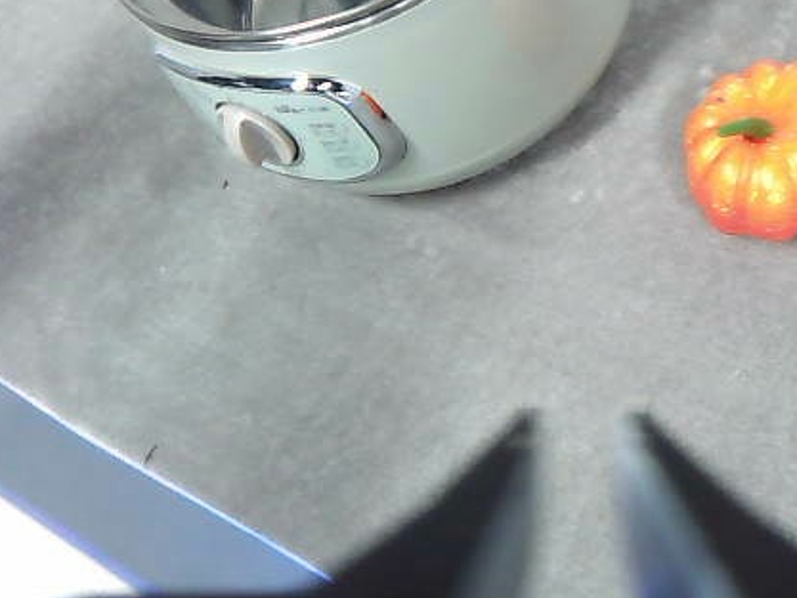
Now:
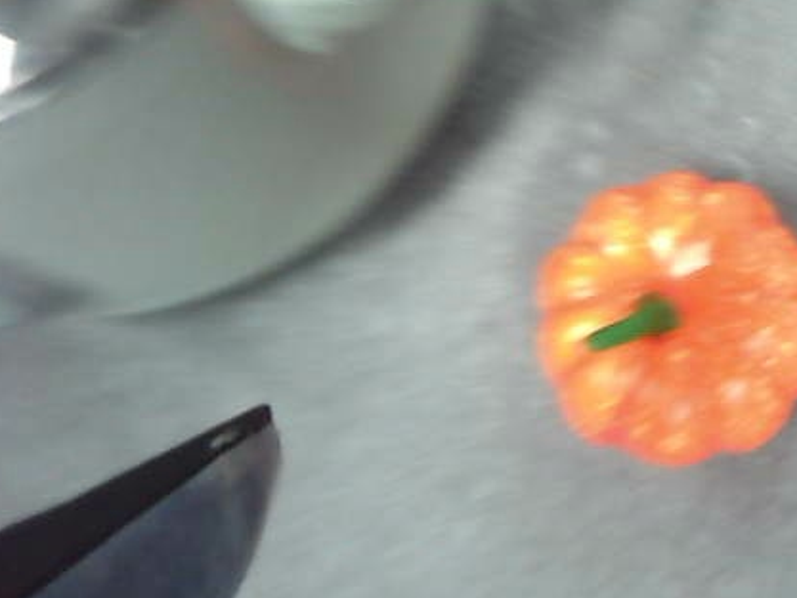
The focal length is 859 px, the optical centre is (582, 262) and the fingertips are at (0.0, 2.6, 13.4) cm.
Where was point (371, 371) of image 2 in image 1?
[572, 224]
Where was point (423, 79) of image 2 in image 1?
[604, 33]
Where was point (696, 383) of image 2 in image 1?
[786, 161]
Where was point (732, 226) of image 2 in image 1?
out of view
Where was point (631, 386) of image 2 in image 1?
[746, 167]
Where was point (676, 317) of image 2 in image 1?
[772, 127]
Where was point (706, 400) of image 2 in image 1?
[792, 171]
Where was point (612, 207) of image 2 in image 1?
[727, 81]
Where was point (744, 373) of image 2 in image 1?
out of view
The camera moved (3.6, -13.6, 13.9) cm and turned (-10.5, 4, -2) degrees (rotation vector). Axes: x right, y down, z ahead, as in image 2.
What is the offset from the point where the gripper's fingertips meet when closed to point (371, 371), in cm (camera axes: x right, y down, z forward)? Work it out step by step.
Match in image 1: (572, 224)
Lens distortion: small
Without the rotation = (572, 224) rotated by (10.5, -4, 2) degrees = (515, 61)
Parallax in y = 61 - 371 = -310 px
Pixels from centre = 61 - 262 = -201 px
Depth = (focal length * move down - pixels from centre * move ahead) / parallax = (859 * (-13.6) - (-201) * 13.9) / (-310) = (-11682.4 - (-2793.9)) / (-310) = -8888.5 / (-310) = 28.7 cm
Right of the camera = (x - centre x) * depth / focal length = (371 - 582) * 28.7 / 859 = -7.0 cm
Down from the camera = (y - centre y) * depth / focal length = (371 - 262) * 28.7 / 859 = 3.6 cm
Offset = (right, down, depth) - fingertips = (-7.0, 3.6, 28.7) - (0.0, 2.6, 13.4) = (-7.0, 1.0, 15.3) cm
Would the fingertips close on that exact spot? no
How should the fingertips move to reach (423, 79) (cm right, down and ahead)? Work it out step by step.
Match in image 1: (604, 33)
Lens distortion: small
Without the rotation = (604, 33) rotated by (10.5, -4, 2) degrees = (555, -147)
Parallax in y = -147 - 79 = -226 px
Pixels from centre = -147 - 262 = -409 px
Depth = (focal length * move down - pixels from centre * move ahead) / parallax = (859 * (-13.6) - (-409) * 13.9) / (-226) = (-11682.4 - (-5685.1)) / (-226) = -5997.3 / (-226) = 26.5 cm
Right of the camera = (x - centre x) * depth / focal length = (423 - 582) * 26.5 / 859 = -4.9 cm
Down from the camera = (y - centre y) * depth / focal length = (79 - 262) * 26.5 / 859 = -5.6 cm
Offset = (right, down, depth) - fingertips = (-4.9, -5.6, 26.5) - (0.0, 2.6, 13.4) = (-4.9, -8.2, 13.1) cm
Would the fingertips close on that exact spot? no
